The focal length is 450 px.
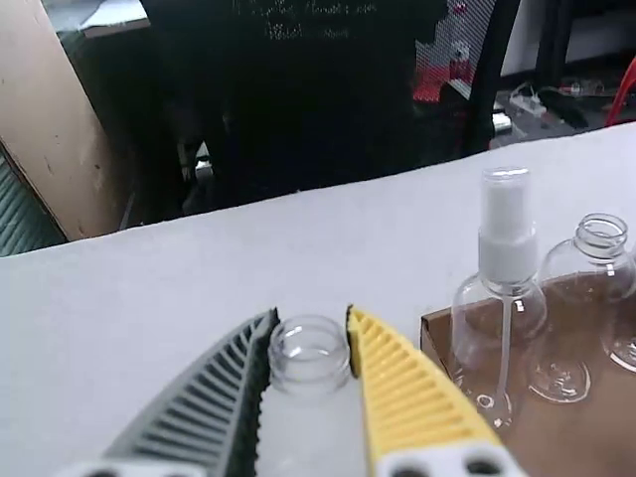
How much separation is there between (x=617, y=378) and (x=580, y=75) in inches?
80.44

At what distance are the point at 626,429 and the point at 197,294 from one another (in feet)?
0.923

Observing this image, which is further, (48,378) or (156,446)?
(48,378)

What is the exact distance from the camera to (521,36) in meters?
1.876

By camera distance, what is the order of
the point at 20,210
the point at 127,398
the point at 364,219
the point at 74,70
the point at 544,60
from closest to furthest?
the point at 127,398, the point at 364,219, the point at 20,210, the point at 74,70, the point at 544,60

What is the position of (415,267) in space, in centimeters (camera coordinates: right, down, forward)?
(7.3, 2.0, 33.4)

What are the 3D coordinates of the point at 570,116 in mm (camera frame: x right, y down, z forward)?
(927, -454, 1653)

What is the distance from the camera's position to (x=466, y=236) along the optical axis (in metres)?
0.353

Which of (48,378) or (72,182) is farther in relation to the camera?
(72,182)

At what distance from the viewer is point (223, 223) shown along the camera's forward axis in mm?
407

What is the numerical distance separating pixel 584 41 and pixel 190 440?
7.447 ft

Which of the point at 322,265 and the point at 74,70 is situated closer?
the point at 322,265

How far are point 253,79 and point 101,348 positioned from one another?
0.352 m

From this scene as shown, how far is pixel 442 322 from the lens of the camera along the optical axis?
0.242 m

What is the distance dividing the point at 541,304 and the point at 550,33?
6.550ft

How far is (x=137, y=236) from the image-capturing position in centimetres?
40.9

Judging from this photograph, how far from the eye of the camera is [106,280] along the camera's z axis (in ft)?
1.206

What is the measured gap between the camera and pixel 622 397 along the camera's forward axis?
9.56 inches

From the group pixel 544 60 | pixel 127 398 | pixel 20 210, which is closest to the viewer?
pixel 127 398

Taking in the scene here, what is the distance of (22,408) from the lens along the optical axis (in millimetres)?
284

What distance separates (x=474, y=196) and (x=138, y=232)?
0.994ft

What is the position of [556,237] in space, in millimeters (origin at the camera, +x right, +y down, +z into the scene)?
(180, -3, 340)

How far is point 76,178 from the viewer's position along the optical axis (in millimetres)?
1166
